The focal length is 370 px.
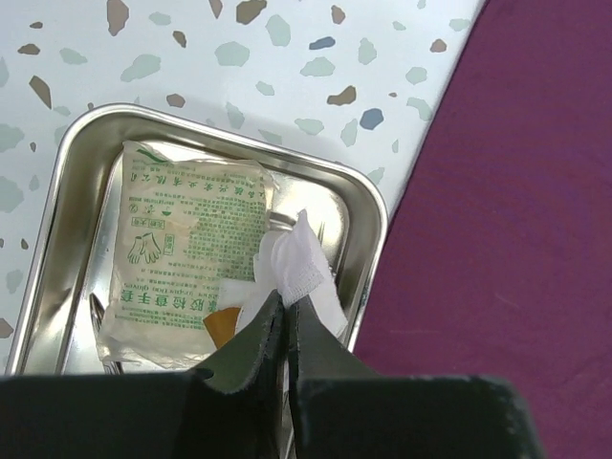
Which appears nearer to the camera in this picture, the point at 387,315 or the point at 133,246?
the point at 133,246

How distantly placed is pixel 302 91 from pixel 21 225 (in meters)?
0.177

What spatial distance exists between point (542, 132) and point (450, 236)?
0.094m

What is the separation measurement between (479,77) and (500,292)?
0.141m

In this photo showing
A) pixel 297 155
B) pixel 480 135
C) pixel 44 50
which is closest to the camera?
pixel 297 155

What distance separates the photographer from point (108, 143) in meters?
0.193

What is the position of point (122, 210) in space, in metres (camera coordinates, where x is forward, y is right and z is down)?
(0.193, -0.099, -0.011)

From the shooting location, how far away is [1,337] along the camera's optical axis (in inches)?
8.21

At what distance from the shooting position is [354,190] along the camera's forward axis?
20.9 cm

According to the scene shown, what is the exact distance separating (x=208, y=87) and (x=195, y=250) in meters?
0.097

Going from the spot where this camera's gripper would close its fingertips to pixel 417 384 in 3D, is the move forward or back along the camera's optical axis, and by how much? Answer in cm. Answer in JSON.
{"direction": "back", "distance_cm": 11.5}

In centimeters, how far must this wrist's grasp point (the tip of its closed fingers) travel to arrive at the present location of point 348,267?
8.2

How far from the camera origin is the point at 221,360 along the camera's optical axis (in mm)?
81

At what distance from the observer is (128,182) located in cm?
19.2

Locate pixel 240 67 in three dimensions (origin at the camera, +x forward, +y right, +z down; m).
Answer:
(0.217, -0.042, -0.097)

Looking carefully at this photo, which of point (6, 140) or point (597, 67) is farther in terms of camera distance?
point (597, 67)

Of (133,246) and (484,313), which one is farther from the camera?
(484,313)

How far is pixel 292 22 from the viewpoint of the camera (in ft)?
0.721

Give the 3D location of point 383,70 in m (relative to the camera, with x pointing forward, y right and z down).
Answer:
(0.230, 0.044, -0.100)

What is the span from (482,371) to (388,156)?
15.7 cm

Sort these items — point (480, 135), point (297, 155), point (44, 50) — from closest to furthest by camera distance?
1. point (297, 155)
2. point (44, 50)
3. point (480, 135)

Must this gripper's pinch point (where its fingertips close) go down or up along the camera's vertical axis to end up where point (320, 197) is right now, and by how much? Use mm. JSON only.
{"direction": "up", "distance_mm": 46}

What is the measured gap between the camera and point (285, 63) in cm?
22.1

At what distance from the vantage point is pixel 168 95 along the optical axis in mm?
213

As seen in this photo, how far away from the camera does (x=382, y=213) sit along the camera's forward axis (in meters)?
0.189

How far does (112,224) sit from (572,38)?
313mm

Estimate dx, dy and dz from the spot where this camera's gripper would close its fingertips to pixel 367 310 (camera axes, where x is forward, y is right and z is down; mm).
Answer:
(86, 43, 24)
